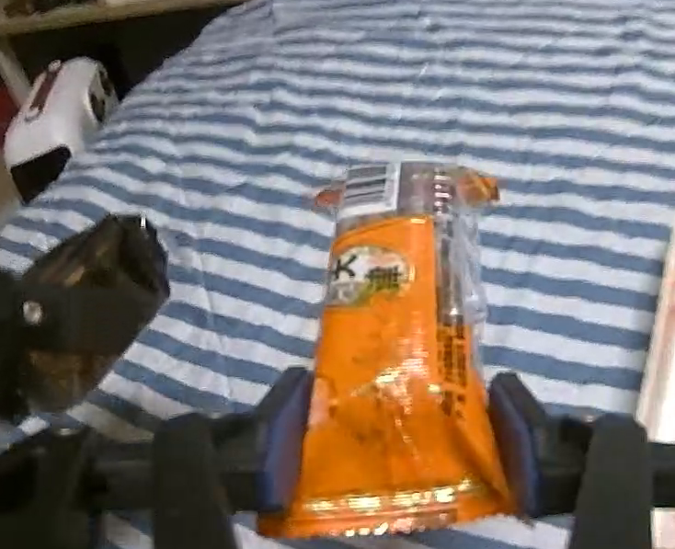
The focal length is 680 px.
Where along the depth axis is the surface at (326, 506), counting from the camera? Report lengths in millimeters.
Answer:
119
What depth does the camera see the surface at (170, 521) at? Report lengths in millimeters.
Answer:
71
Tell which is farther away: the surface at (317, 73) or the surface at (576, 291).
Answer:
surface at (317, 73)
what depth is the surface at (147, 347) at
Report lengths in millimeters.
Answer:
357
